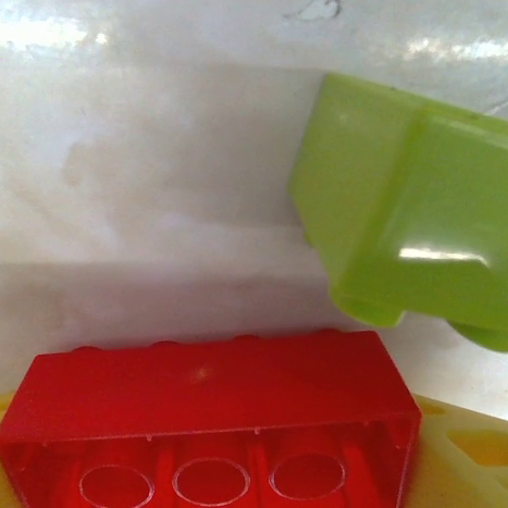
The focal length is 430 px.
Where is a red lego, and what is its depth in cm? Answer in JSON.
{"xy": [305, 420], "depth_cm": 6.3}
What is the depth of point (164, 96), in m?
0.063
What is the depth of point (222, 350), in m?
0.076
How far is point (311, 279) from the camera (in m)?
0.078
